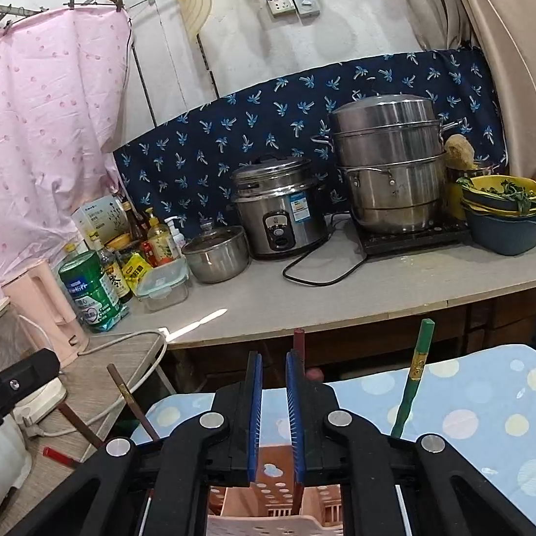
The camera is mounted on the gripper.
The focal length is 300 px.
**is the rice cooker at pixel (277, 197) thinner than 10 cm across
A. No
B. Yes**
A

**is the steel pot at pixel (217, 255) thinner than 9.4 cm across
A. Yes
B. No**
B

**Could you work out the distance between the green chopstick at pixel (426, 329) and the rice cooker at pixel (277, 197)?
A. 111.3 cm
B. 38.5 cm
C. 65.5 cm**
C

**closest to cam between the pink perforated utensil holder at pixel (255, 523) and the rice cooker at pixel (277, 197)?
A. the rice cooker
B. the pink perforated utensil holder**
B

